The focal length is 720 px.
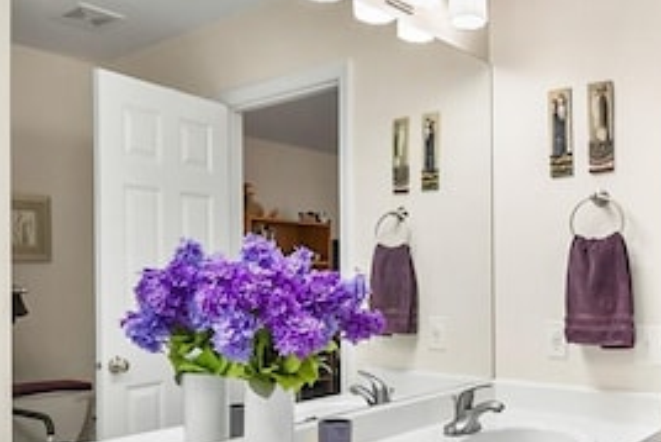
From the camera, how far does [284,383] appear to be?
141 centimetres

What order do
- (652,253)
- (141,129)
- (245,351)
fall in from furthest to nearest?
(652,253), (141,129), (245,351)

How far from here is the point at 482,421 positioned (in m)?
2.19

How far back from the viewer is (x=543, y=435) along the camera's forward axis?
2.06 metres

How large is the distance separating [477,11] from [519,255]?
806 millimetres

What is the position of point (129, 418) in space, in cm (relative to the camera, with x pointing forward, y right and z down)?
(145, -41, 41)

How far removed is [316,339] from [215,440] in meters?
0.38

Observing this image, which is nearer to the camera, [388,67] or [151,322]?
[151,322]

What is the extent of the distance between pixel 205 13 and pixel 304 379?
0.86 metres

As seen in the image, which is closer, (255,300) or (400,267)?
(255,300)

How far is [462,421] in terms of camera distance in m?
2.05

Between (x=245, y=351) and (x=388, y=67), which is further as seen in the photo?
(x=388, y=67)

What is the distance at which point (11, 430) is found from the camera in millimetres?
1277

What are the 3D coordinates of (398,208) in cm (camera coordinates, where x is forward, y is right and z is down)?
(230, 22, -3)

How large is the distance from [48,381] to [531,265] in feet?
5.34

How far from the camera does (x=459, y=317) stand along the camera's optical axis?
2397 millimetres

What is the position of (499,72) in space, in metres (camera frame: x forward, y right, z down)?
(2.56, 0.59, -0.50)

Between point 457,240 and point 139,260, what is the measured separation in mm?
1233

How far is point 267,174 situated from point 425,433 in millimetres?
884

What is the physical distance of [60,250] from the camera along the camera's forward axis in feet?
4.53

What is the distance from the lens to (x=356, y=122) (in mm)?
2181

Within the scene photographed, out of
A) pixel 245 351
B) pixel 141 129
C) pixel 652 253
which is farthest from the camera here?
pixel 652 253

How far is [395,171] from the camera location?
2304mm
